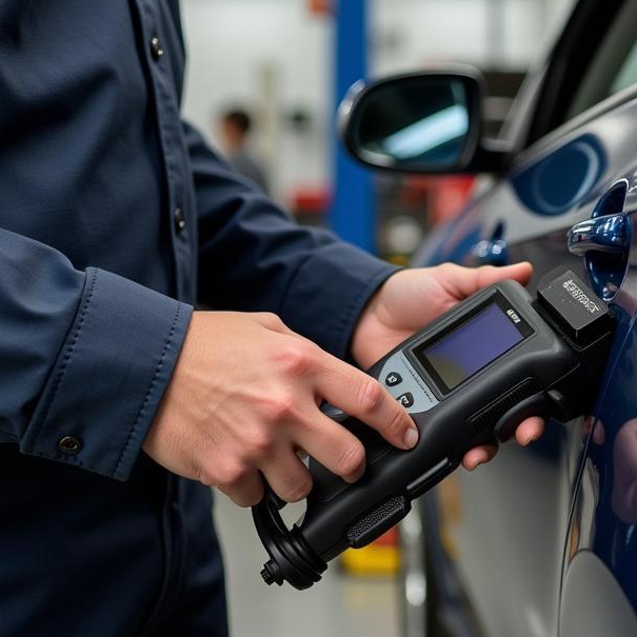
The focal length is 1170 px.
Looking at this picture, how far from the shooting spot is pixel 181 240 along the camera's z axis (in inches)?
42.2

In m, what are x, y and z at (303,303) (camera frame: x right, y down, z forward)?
(-0.02, -0.02, 1.25)

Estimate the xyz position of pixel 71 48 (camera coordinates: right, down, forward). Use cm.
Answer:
(-20, -22, 96)

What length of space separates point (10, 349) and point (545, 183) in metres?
0.74

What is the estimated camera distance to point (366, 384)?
85 cm

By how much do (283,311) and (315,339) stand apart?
0.06m

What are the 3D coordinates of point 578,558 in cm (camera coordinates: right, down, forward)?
(21, 19, 93)

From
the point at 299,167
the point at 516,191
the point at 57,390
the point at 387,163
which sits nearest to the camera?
the point at 57,390

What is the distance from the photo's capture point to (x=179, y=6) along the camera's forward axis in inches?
49.3

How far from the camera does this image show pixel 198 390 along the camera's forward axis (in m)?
0.83

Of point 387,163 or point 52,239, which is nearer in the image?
point 52,239

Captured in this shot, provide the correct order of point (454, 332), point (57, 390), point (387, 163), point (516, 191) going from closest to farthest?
point (57, 390) < point (454, 332) < point (516, 191) < point (387, 163)

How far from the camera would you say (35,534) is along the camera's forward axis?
0.96 metres

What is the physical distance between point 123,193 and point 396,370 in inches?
11.0

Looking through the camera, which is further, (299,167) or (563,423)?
(299,167)

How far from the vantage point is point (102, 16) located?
1.00 metres

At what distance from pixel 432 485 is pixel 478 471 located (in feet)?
2.11

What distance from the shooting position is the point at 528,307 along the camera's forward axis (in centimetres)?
95

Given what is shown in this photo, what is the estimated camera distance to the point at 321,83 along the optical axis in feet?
49.9

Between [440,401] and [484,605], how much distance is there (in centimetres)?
78

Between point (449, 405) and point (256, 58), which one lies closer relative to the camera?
point (449, 405)

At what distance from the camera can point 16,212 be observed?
93cm

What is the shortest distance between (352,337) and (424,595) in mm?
1283
